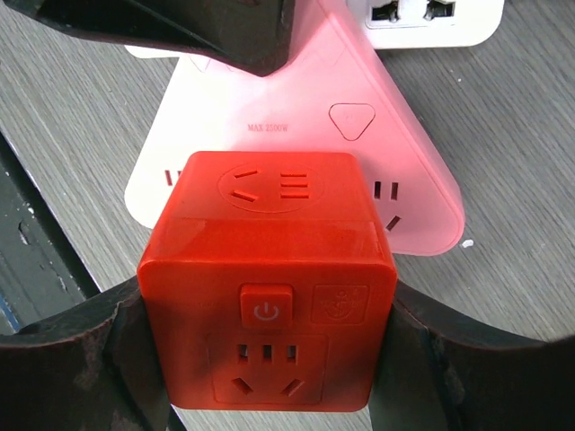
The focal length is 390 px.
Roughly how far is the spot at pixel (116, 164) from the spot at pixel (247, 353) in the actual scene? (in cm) 16.4
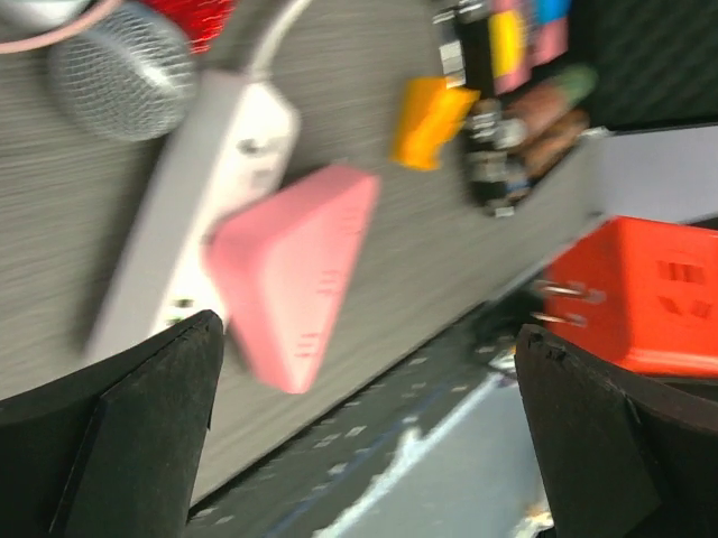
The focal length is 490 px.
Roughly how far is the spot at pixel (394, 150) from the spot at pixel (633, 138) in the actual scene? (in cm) 53.4
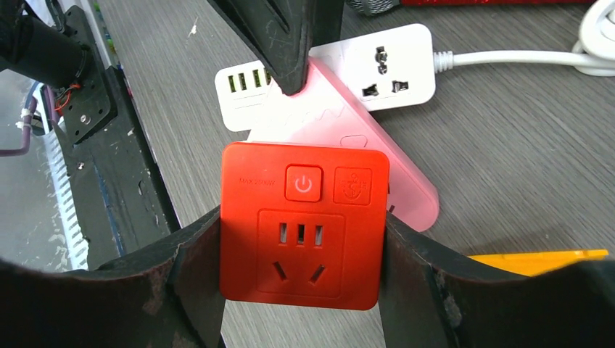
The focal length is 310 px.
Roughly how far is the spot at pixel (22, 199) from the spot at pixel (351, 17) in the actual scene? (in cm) 43.3
